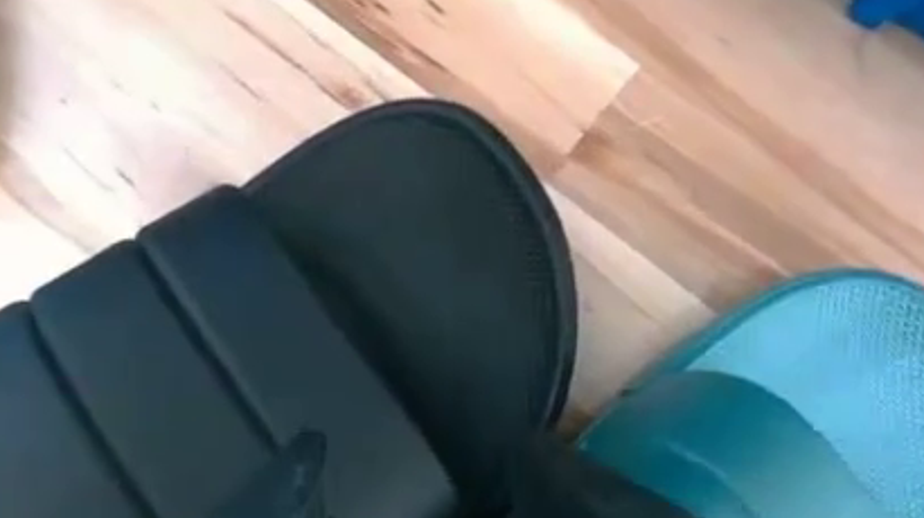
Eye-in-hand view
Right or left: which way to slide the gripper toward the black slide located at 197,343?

left

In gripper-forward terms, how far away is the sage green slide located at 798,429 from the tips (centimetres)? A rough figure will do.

3 cm

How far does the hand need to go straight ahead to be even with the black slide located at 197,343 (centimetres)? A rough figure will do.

3 cm

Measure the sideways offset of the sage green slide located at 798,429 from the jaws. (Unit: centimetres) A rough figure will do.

right by 8 cm

